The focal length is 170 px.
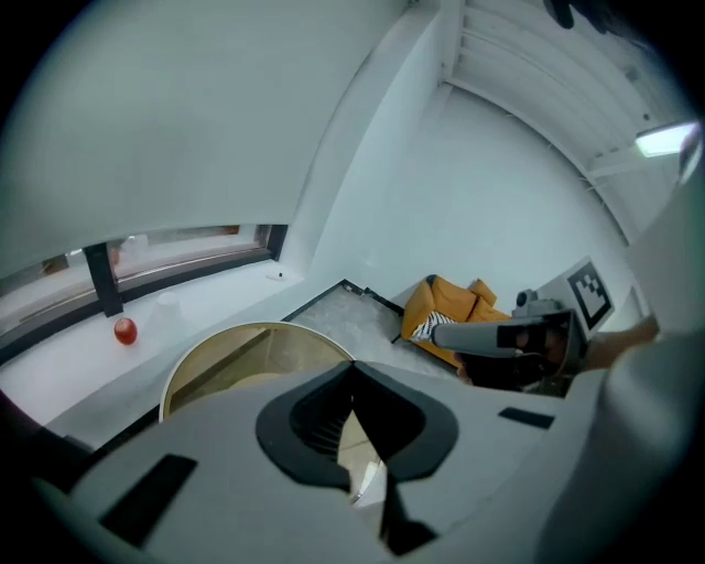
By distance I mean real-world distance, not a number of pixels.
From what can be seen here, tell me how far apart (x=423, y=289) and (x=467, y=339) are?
4.829 feet

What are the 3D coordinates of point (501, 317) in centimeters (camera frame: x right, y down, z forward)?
(161.0, 37.1, 140.5)

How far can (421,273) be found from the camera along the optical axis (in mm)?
1713

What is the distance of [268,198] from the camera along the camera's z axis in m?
0.67

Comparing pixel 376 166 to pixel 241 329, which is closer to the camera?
pixel 241 329

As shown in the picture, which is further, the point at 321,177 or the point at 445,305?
the point at 445,305

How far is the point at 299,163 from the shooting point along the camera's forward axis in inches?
27.28

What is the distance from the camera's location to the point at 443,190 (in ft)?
4.54

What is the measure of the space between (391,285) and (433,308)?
0.71m

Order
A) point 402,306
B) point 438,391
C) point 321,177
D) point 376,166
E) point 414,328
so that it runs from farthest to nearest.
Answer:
point 402,306, point 414,328, point 376,166, point 321,177, point 438,391

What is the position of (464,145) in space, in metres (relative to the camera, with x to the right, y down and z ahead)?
(1.113, -1.344, 1.171)

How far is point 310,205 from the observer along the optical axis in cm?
85.6

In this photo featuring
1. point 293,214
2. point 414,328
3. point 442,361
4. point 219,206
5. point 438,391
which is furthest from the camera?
point 442,361

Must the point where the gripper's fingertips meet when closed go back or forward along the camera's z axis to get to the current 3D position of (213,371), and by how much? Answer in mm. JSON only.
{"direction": "forward", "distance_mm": 324}

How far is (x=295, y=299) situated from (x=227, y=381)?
2.036 feet

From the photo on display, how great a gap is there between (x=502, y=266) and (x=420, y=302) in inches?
42.32

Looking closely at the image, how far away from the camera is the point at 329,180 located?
783mm

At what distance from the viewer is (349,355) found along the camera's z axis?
1.926 feet

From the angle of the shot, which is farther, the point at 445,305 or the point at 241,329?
the point at 445,305

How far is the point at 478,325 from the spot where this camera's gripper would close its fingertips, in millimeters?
108

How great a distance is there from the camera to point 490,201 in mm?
1265

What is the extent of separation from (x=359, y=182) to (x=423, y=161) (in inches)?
38.30

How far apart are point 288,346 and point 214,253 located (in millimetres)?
624

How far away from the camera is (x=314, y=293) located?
1302mm

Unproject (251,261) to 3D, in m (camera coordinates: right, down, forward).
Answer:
(-0.578, -0.126, 0.895)

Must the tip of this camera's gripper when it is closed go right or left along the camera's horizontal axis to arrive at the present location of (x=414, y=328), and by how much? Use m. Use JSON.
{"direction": "right", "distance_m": 0.498}

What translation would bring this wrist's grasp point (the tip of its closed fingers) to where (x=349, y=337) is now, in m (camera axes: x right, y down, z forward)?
(-0.013, 0.379, 1.174)
